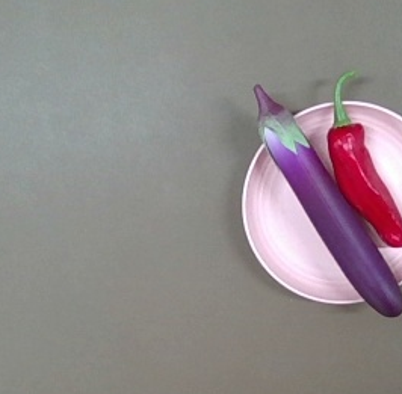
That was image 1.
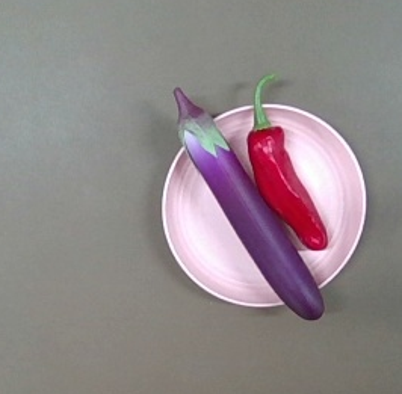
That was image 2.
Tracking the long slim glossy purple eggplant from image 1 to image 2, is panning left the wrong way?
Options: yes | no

no

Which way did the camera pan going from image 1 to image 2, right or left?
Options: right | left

right

